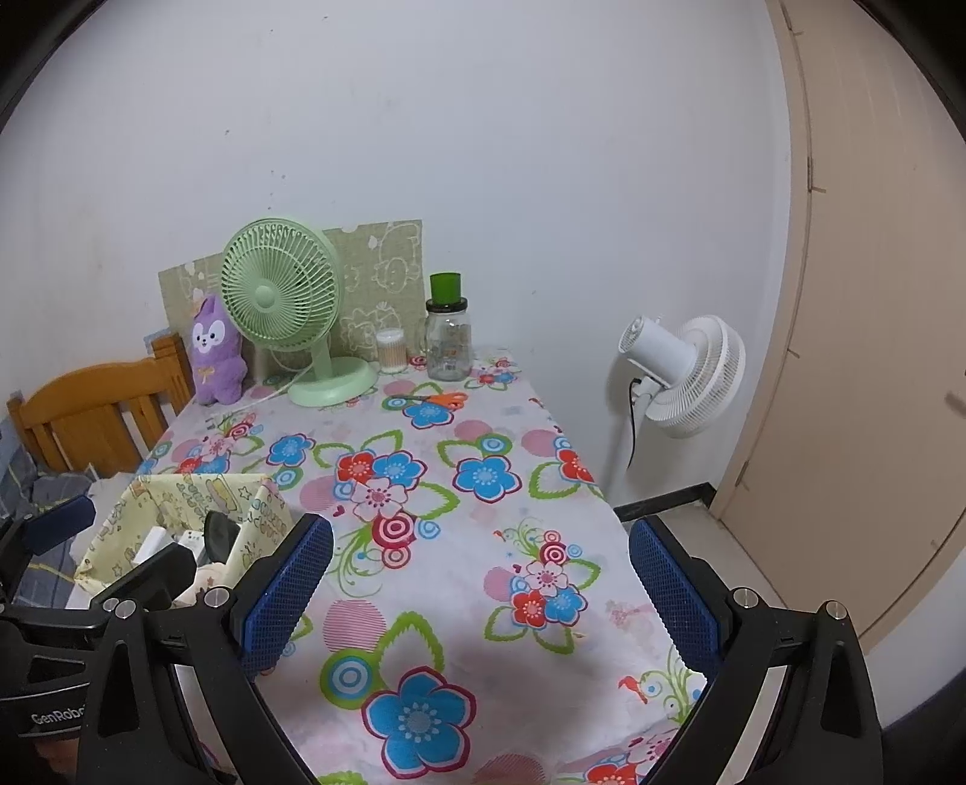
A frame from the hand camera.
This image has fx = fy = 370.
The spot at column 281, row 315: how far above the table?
7.0 inches

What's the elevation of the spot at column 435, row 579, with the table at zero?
0.0 inches

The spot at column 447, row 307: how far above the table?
5.3 inches

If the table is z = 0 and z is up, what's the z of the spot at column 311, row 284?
8.4 inches

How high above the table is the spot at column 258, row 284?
9.0 inches

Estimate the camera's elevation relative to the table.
11.7 inches

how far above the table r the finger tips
7.8 inches

